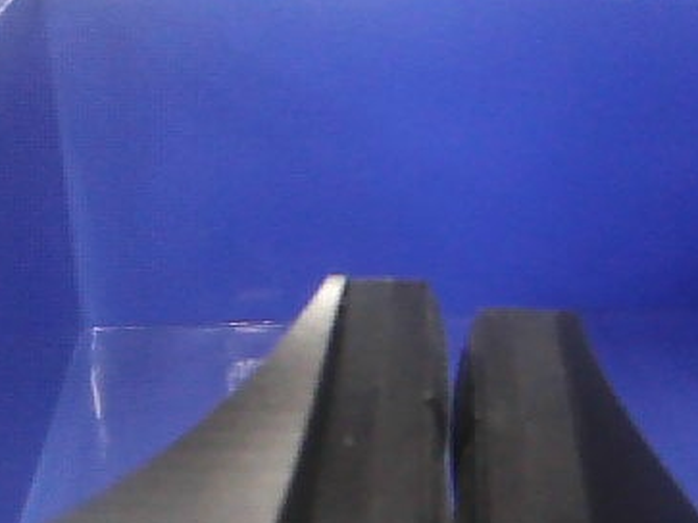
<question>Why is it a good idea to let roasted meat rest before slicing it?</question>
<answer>Resting helps the meat keep more of its juices when it is cut.</answer>
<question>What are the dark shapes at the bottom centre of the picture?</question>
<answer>They look like the two fingers of a gripper.</answer>
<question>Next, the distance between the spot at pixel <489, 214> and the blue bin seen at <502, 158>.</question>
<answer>approximately 2.9 cm</answer>
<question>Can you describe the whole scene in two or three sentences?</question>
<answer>The view looks into a smooth blue space with plain walls and a flat floor, like the inside of a bin. Two dark grey gripper fingers reach in from the bottom of the picture, close together. Nothing else can be seen lying inside.</answer>
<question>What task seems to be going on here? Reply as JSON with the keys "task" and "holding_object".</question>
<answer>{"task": "reaching into a blue bin, perhaps to pick up or drop off something", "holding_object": "none visible"}</answer>
